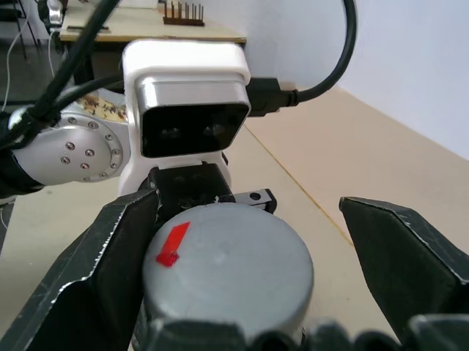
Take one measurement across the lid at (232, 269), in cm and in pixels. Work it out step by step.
Actual span ≈ 4.7 cm
Edges: (146, 251), (313, 286)
Span in pixels = √((313 - 146)² + (286 - 251)²) = 171 px
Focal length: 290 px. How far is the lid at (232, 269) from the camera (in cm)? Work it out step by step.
Distance from the camera = focal length × actual span / span in pixels = 290 × 4.7 / 171 = 8.0 cm
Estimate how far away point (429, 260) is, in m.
0.062
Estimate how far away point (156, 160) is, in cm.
14.8
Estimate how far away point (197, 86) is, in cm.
10.9
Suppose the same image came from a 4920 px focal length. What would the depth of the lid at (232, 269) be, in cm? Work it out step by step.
Distance from the camera = focal length × actual span / span in pixels = 4920 × 4.7 / 171 = 135.2 cm
